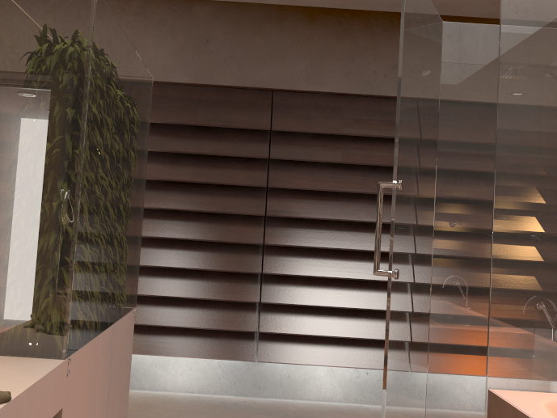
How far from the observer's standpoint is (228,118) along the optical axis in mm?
4739

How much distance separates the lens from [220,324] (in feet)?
15.4

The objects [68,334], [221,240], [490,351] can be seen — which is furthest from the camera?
[221,240]

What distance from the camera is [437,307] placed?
12.2 feet

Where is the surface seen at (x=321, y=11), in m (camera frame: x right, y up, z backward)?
(0.29, 1.34, -4.83)

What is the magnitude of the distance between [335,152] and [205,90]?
0.98 meters

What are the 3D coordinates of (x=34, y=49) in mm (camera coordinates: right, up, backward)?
(-790, 515, -2269)

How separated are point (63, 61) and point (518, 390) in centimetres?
208

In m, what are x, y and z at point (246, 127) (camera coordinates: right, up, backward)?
(-0.21, 0.54, -4.71)

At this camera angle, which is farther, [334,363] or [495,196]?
[334,363]

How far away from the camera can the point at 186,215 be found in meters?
4.77

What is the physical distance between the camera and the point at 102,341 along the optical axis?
285cm

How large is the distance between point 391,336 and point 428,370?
0.86 m

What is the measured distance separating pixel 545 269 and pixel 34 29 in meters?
2.09

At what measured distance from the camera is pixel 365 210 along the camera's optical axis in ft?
15.7

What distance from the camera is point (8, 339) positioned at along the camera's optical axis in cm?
224

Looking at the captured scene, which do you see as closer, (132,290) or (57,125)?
(57,125)

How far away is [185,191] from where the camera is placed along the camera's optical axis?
4751 millimetres

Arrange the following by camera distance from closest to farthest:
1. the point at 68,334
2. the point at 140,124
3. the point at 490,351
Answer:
the point at 68,334
the point at 490,351
the point at 140,124

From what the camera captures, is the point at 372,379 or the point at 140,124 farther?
the point at 372,379

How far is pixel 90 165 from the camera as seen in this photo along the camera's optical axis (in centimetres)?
240

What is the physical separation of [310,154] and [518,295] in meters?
2.15

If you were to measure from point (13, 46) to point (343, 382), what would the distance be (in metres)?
3.37
